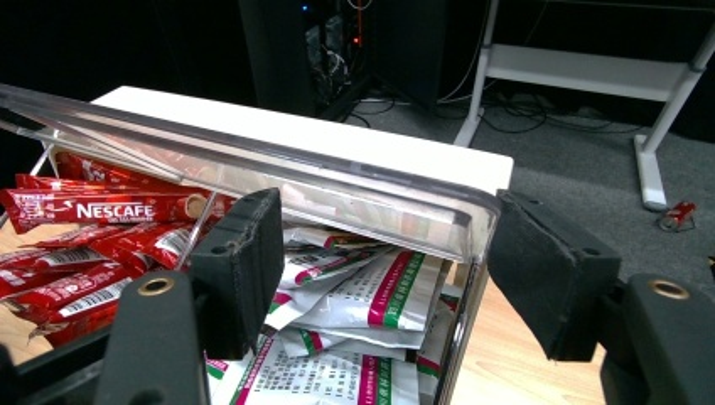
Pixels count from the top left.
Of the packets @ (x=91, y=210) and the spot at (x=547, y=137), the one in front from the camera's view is the packets @ (x=91, y=210).
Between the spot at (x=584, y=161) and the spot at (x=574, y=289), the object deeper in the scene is the spot at (x=584, y=161).
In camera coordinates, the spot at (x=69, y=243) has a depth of 175 mm.
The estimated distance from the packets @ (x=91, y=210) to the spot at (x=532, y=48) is 1735 mm.
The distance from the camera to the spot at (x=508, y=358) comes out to 351 mm.
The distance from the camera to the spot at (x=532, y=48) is 1542 mm.
